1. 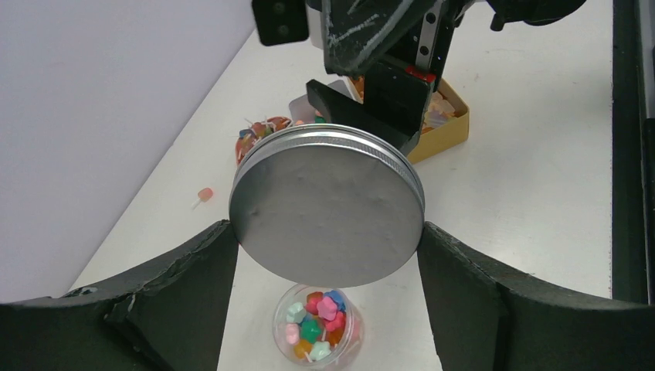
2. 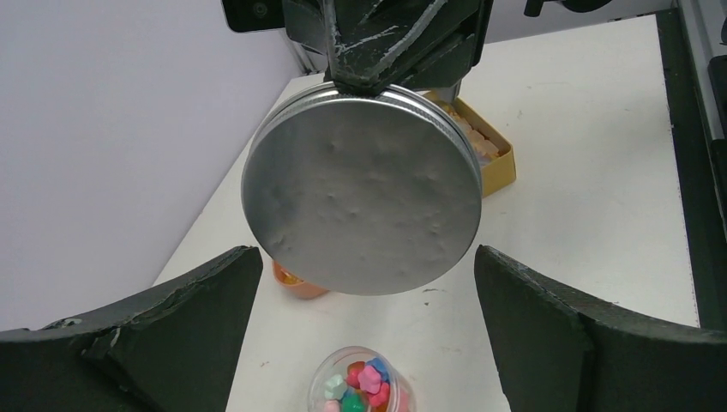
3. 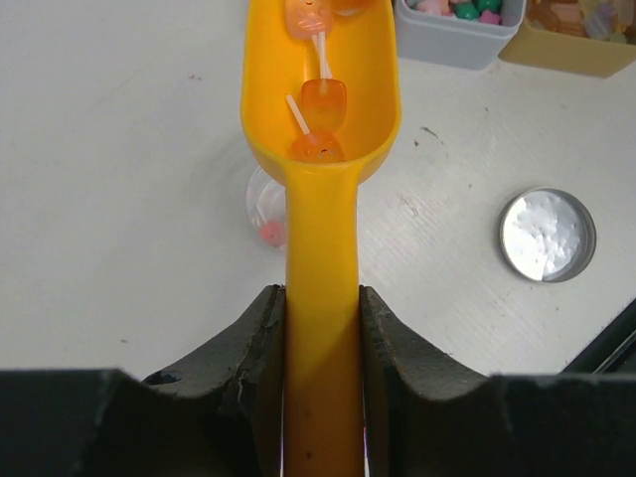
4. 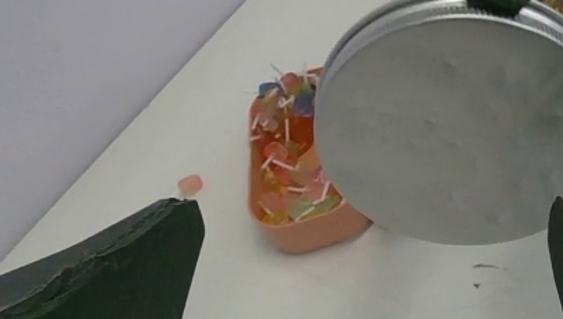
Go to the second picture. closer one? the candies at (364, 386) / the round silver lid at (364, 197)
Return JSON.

{"estimate": "round silver lid"}

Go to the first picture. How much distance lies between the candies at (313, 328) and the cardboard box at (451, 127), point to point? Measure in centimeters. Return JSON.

{"estimate_cm": 29.6}

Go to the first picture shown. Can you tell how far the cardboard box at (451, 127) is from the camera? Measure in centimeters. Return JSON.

{"estimate_cm": 43.1}

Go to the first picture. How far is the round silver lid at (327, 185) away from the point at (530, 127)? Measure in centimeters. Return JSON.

{"estimate_cm": 42.2}

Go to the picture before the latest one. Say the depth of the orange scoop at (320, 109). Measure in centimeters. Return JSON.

{"estimate_cm": 16.8}

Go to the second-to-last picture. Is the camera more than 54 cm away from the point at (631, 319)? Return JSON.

{"estimate": false}

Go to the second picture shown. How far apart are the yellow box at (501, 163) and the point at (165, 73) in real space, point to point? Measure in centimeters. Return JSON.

{"estimate_cm": 56.0}

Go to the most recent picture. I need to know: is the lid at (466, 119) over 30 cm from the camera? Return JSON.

{"estimate": false}

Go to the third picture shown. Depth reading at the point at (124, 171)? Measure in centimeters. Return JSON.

{"estimate_cm": 37.8}

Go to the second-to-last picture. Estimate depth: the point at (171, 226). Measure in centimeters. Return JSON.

{"estimate_cm": 37.4}

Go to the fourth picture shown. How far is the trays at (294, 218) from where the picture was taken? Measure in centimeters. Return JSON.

{"estimate_cm": 50.4}

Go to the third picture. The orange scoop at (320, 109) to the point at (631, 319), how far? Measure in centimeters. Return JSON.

{"estimate_cm": 36.6}

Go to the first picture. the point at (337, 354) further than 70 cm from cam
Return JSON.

{"estimate": false}

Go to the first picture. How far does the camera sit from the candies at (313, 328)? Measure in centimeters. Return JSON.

{"estimate_cm": 35.2}

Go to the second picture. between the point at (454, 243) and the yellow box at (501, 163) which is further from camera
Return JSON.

{"estimate": "yellow box at (501, 163)"}

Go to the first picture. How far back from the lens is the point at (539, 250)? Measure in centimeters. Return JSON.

{"estimate_cm": 35.8}

